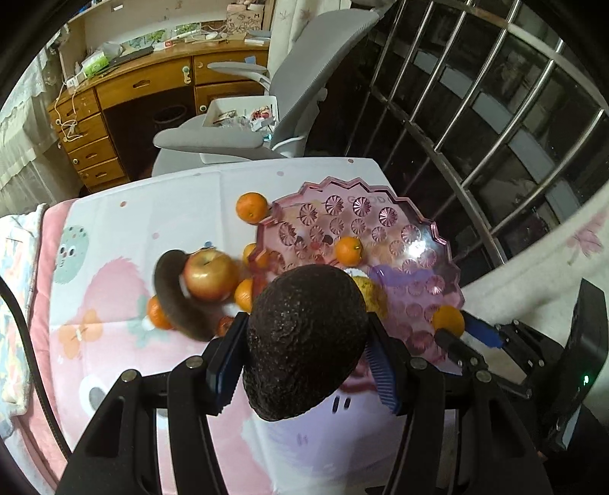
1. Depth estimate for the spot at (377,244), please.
34.3 cm
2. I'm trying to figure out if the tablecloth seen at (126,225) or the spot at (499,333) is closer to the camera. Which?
the spot at (499,333)
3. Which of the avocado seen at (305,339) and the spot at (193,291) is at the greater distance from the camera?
the spot at (193,291)
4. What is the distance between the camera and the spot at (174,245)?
30.2 cm
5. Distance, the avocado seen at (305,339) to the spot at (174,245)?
29.3 cm
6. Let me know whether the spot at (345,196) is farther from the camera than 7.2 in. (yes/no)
yes
